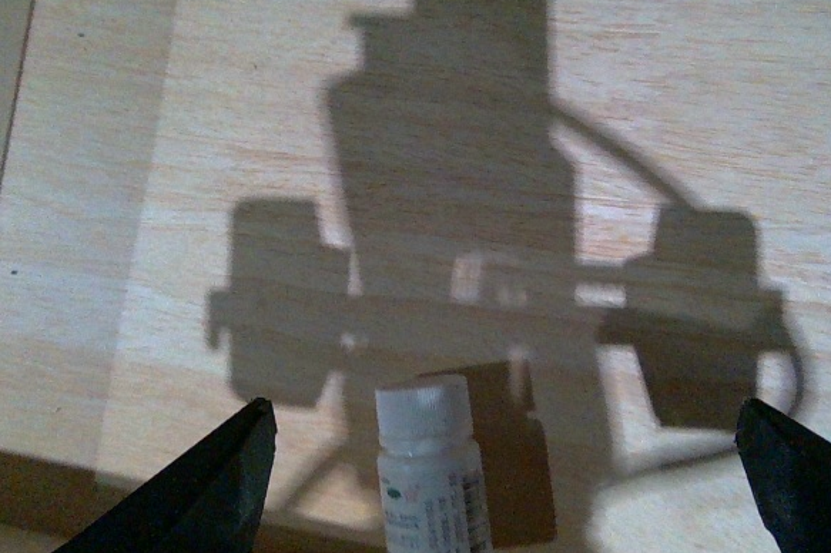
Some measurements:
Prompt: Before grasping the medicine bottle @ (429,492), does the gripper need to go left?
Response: yep

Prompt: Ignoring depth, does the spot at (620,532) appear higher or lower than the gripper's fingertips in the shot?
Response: lower

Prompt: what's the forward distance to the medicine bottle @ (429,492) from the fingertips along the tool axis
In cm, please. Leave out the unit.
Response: 2.8

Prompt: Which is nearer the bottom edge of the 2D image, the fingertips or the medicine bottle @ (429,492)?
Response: the medicine bottle @ (429,492)

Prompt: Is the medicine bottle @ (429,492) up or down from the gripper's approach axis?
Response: down

